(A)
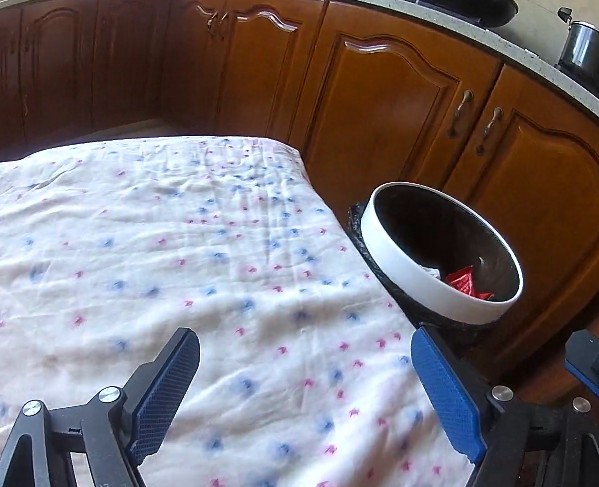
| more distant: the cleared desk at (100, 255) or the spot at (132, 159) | The spot at (132, 159) |
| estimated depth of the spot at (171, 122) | 1326 mm |
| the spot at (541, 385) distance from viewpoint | 587 mm |
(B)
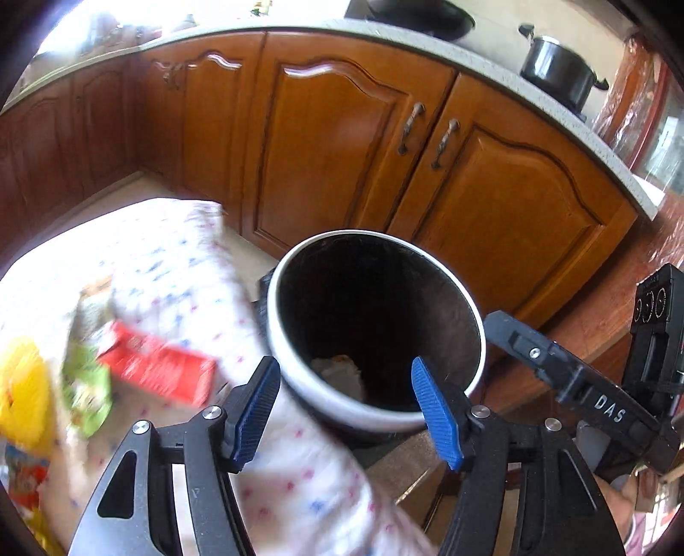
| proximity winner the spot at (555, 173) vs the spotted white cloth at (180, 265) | The spotted white cloth at (180, 265) |
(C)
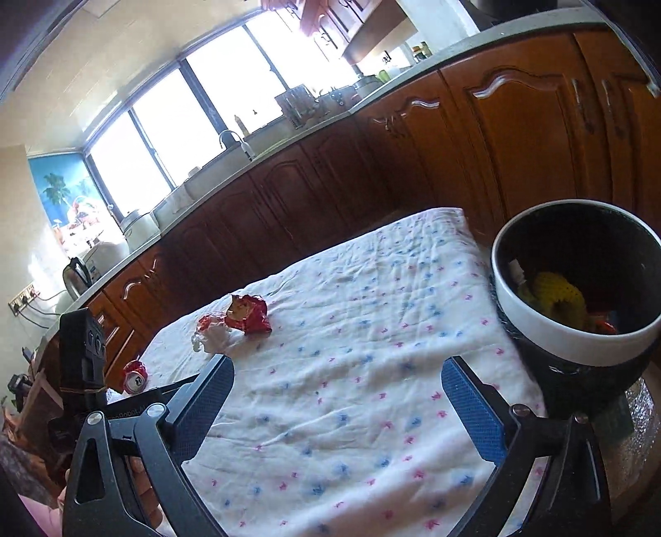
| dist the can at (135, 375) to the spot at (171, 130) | 2169 mm |
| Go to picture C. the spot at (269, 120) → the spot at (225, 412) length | 2056 mm |
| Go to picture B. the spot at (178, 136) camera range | 723 mm |
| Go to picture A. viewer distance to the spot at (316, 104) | 761 mm |
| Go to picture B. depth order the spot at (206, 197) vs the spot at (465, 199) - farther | The spot at (206, 197) |
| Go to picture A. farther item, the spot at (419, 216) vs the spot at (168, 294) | The spot at (419, 216) |
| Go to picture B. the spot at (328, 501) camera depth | 121 mm |
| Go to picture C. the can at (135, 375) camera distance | 426 mm |
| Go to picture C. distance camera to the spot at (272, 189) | 1416 mm |
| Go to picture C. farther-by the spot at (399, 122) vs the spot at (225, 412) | 638 mm |
